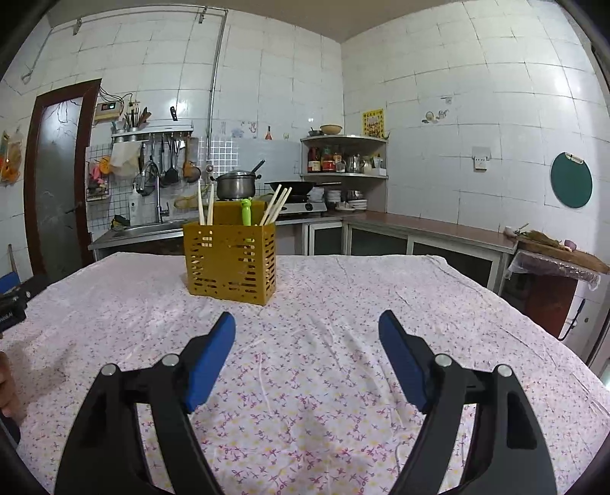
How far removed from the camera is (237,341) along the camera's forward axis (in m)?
0.277

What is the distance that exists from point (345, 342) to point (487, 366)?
0.626 ft

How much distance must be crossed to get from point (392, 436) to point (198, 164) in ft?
5.705

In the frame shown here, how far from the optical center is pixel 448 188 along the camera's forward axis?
4.761 feet

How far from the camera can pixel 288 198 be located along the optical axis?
154.6 cm

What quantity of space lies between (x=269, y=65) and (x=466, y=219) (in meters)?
2.044

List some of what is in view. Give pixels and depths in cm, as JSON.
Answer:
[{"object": "floral-clothed bench", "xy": [343, 304], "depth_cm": 38.1}, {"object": "slotted yellow plastic utensil holder", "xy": [229, 262], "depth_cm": 37.2}]

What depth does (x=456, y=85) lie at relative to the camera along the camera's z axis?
1146 mm

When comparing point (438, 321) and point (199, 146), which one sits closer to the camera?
point (438, 321)

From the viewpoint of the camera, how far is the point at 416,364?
0.232ft

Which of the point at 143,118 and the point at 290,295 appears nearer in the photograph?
the point at 290,295

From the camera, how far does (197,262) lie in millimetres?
383

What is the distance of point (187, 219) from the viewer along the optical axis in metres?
1.407

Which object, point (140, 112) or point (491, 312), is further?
point (140, 112)

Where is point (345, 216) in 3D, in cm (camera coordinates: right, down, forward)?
(27.8, -24.1, 161.5)

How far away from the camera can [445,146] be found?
1.388m

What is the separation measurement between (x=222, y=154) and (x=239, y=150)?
15.3cm

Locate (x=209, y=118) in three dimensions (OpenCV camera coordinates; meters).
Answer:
(-0.712, -0.980, 1.431)
